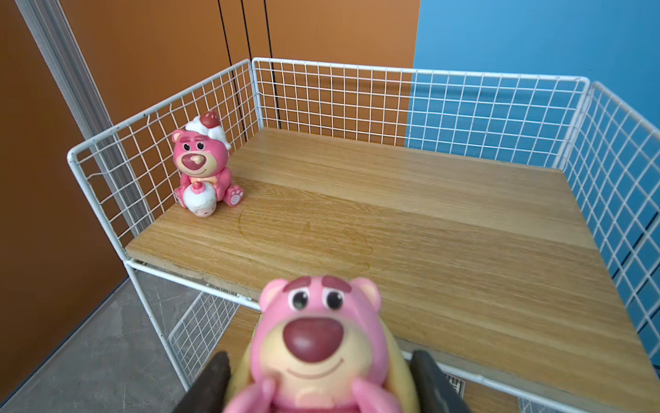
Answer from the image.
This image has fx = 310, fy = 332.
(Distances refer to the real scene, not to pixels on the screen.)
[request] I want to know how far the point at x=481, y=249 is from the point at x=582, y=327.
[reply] 58 mm
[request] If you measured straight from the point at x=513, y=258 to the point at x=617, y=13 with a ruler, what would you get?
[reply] 295 mm
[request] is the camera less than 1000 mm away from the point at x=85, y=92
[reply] yes
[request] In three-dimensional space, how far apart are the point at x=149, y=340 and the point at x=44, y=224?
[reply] 282 mm
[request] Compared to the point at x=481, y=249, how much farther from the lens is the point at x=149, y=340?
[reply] 412 mm
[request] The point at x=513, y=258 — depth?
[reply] 195 mm
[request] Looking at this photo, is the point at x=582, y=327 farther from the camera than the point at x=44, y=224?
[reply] no
